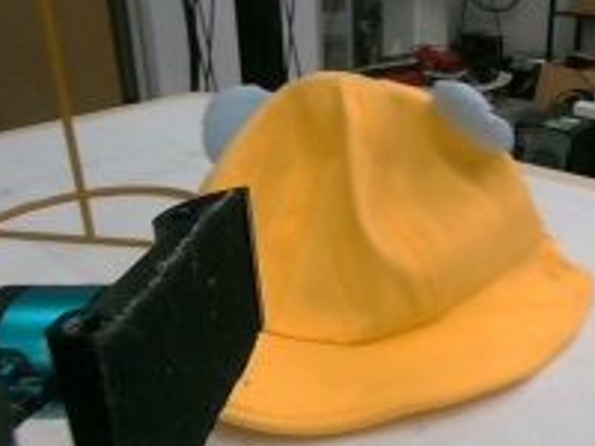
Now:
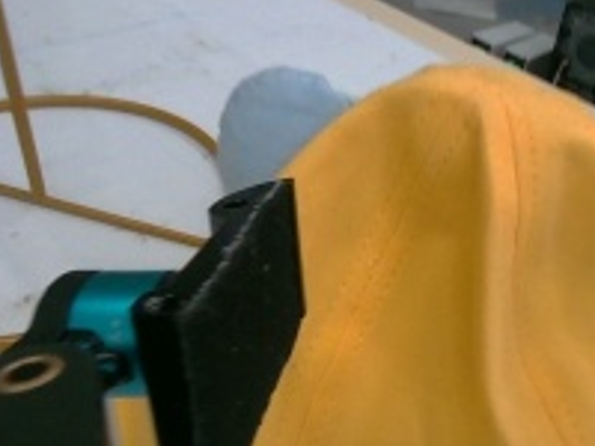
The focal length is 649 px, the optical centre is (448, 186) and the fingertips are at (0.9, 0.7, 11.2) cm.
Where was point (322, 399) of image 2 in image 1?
[277, 263]
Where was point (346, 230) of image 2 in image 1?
[278, 167]
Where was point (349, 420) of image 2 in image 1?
[294, 274]
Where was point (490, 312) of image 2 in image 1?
[359, 185]
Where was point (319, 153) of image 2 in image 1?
[256, 122]
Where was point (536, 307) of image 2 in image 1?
[392, 186]
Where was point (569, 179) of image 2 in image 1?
[396, 112]
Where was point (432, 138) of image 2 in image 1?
[316, 102]
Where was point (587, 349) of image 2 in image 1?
[428, 208]
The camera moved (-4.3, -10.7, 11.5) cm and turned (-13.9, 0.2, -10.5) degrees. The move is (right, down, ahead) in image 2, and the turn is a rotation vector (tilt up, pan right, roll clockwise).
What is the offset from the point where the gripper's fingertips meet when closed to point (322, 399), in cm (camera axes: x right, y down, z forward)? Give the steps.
Same point in image 1: (277, 263)
Lens distortion: small
Without the rotation = (277, 263) rotated by (13.9, -0.2, 10.5) degrees = (277, 73)
Shift in y = 73 - 399 = -326 px
Pixels from centre = 73 - 186 = -113 px
Depth = (focal length · move down - pixels from centre · move ahead) / shift = (649 · (-10.7) - (-113) · 11.5) / (-326) = (-6944.3 - (-1299.5)) / (-326) = -5644.8 / (-326) = 17.3 cm
Right of the camera = (x - centre x) · depth / focal length = (322 - 448) · 17.3 / 649 = -3.4 cm
Down from the camera = (y - centre y) · depth / focal length = (399 - 186) · 17.3 / 649 = 5.7 cm
Offset = (right, down, depth) - fingertips = (-3.4, 5.7, 17.3) - (0.9, 0.7, 11.2) = (-4.3, 5.0, 6.1) cm
Would the fingertips close on that exact spot? no
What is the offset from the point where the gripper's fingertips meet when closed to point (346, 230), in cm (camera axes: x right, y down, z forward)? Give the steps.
Same point in image 1: (278, 167)
Lens distortion: small
Without the rotation = (278, 167) rotated by (13.9, -0.2, 10.5) degrees = (290, -27)
Shift in y = -27 - 230 = -257 px
Pixels from centre = -27 - 186 = -213 px
Depth = (focal length · move down - pixels from centre · move ahead) / shift = (649 · (-10.7) - (-213) · 11.5) / (-257) = (-6944.3 - (-2449.5)) / (-257) = -4494.8 / (-257) = 17.5 cm
Right of the camera = (x - centre x) · depth / focal length = (346 - 448) · 17.5 / 649 = -2.8 cm
Down from the camera = (y - centre y) · depth / focal length = (230 - 186) · 17.5 / 649 = 1.2 cm
Offset = (right, down, depth) - fingertips = (-2.8, 1.2, 17.5) - (0.9, 0.7, 11.2) = (-3.7, 0.5, 6.3) cm
Would the fingertips close on that exact spot? no
